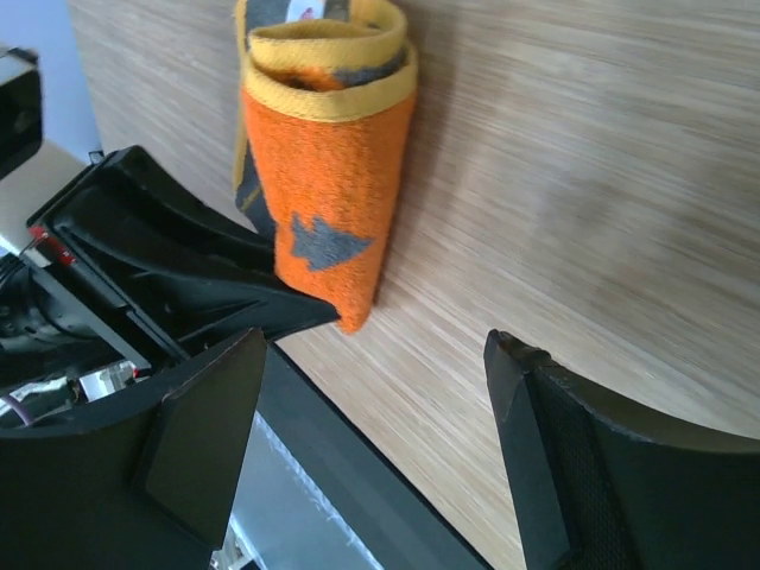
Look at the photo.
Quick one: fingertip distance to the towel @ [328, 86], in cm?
Around 8 centimeters, I'd say.
